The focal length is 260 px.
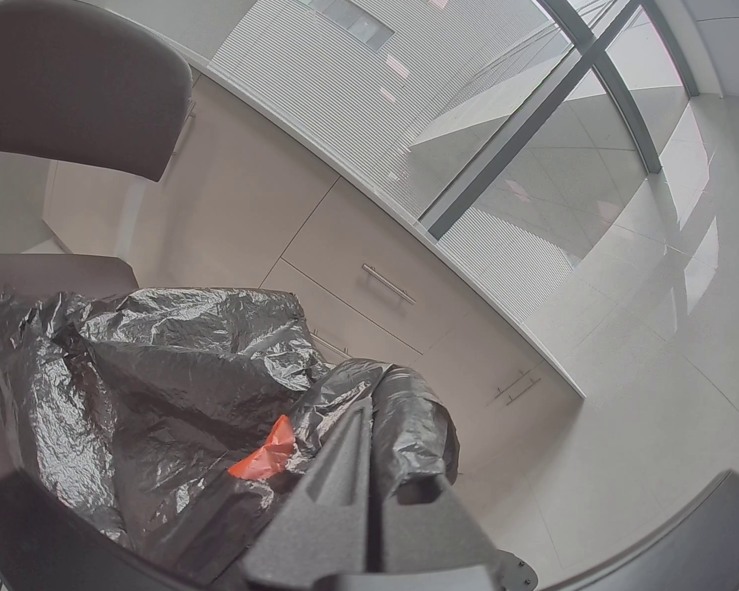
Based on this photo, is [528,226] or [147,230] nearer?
[147,230]

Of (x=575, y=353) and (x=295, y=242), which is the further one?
(x=575, y=353)

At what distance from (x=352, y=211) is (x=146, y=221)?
514 mm

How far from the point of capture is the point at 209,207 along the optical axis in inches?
19.16

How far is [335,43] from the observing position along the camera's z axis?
0.730 m

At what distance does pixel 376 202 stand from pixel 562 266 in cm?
120.5

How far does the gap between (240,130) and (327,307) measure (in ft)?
1.419

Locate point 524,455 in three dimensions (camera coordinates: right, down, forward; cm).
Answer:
(67.9, 71.6, 94.0)

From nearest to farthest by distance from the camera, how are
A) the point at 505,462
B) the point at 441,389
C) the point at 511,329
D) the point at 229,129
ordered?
the point at 229,129
the point at 511,329
the point at 441,389
the point at 505,462

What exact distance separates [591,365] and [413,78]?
1.444 m

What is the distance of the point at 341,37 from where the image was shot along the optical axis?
72.3 centimetres

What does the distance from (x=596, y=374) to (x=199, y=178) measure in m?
1.512

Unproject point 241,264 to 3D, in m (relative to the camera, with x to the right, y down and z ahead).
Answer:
(-0.297, -0.069, 0.555)

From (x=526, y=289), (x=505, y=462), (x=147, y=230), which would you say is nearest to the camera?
(x=147, y=230)

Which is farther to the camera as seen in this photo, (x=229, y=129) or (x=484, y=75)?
(x=484, y=75)

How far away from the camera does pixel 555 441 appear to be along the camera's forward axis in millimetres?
864

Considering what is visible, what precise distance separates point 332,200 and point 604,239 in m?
1.488

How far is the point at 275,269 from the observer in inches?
22.15

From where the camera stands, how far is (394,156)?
962 mm

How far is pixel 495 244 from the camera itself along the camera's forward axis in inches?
42.85

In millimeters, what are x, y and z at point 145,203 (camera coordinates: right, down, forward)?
(-540, -210, 470)

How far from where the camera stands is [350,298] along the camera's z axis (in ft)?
1.977

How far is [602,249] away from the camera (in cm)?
107.8
